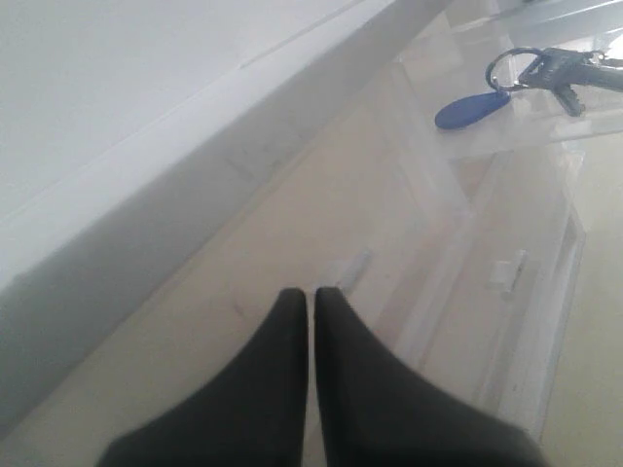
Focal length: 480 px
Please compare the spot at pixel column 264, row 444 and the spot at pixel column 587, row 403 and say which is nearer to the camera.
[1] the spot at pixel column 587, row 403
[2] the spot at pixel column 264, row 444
2

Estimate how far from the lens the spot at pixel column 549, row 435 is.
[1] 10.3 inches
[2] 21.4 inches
1

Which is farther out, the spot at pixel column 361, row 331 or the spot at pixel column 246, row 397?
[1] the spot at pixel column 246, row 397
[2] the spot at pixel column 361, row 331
2

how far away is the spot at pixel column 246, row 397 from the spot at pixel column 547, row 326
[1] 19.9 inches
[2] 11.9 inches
2

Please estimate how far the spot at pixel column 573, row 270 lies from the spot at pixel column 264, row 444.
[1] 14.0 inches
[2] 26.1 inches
1

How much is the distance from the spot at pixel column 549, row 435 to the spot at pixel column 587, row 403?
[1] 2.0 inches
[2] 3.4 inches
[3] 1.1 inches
3

